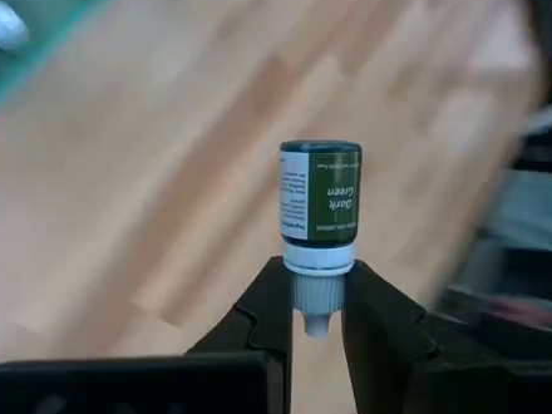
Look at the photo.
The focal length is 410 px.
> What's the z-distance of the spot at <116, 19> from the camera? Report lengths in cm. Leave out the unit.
27.5
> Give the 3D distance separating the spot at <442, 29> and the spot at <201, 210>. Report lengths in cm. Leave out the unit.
36.5
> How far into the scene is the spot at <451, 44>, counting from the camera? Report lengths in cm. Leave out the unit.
48.8
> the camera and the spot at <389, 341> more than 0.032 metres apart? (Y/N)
Y
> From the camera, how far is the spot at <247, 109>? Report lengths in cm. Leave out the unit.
34.1
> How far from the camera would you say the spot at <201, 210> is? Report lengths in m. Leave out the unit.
0.329
